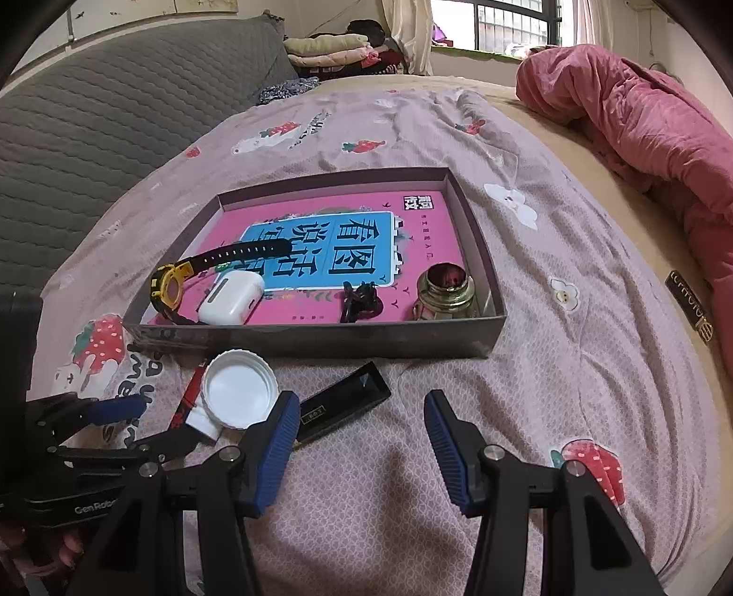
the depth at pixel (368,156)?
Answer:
roughly 41.6 centimeters
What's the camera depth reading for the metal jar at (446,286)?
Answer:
roughly 16.6 centimeters
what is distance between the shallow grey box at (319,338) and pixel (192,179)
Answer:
roughly 51.1 centimeters
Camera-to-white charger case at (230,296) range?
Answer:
roughly 20.3 centimeters
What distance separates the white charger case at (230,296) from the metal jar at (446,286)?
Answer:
roughly 15.5 centimeters
